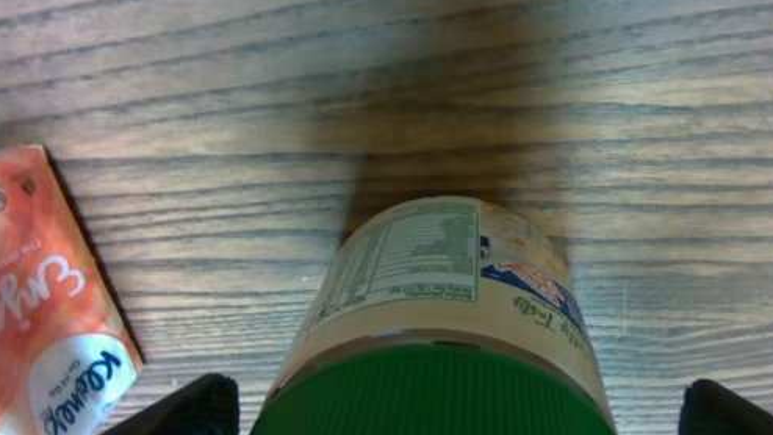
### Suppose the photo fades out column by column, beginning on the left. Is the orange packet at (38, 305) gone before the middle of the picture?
yes

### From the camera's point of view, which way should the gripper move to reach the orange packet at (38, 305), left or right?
left

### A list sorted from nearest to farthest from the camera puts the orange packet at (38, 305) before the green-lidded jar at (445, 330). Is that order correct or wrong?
wrong

